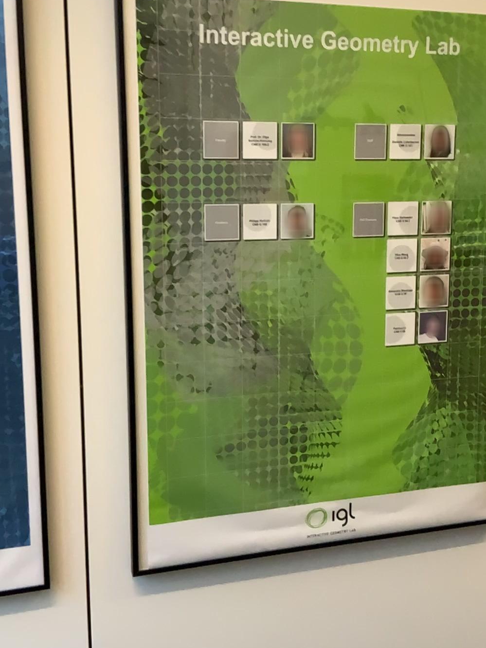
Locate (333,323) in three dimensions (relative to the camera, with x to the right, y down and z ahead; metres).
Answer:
(0.20, 0.00, 1.73)

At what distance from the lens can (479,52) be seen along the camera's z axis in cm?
172

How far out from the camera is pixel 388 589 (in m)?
1.93

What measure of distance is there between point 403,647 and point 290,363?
32.3 inches

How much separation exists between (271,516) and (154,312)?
1.78 ft

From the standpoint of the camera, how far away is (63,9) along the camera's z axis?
58.1 inches

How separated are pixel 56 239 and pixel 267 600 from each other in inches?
37.9

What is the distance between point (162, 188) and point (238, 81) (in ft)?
0.88

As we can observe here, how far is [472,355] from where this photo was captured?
186 centimetres

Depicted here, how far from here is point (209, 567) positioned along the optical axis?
69.8 inches

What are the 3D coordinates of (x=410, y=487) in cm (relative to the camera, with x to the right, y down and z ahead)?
(40, 39, 186)

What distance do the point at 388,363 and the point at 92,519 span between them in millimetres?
739

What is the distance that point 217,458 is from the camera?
1.71 m

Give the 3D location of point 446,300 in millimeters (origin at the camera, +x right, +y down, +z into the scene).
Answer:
(476, -53, 1809)

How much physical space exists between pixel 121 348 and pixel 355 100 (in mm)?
726

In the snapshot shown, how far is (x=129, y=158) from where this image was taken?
5.07 ft

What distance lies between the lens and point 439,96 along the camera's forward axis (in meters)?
1.71

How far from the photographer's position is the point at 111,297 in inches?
63.2
